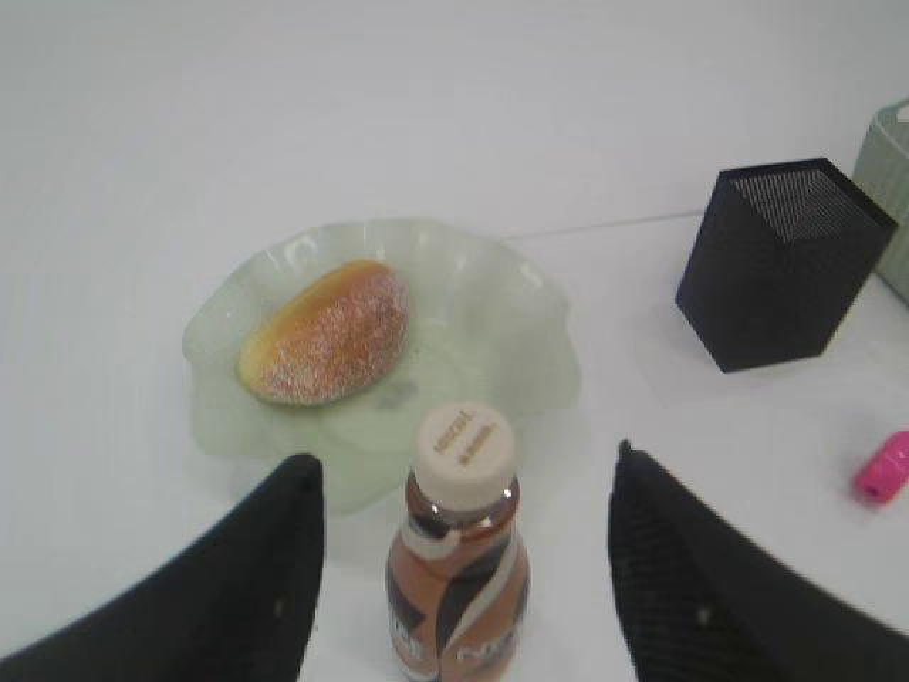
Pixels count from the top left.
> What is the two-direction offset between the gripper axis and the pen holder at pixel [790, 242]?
To center the pen holder at pixel [790, 242] on the tool axis, the gripper moves 17.5 centimetres right and 2.5 centimetres down.
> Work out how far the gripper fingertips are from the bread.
Measured from the fingertips, the bread is 27.3 centimetres away.
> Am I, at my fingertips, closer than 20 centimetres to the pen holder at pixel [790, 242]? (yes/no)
no
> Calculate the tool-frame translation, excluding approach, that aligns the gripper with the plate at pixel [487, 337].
The in-plane displacement from the gripper axis to the plate at pixel [487, 337] amounts to 1.6 centimetres right and 9.7 centimetres down.
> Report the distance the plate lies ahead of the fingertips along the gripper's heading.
The remaining forward travel before the fingers are even with the plate is 30.7 centimetres.
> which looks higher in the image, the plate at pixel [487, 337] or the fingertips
In the image, the plate at pixel [487, 337] appears higher than the fingertips.
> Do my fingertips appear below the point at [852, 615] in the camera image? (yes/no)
No.
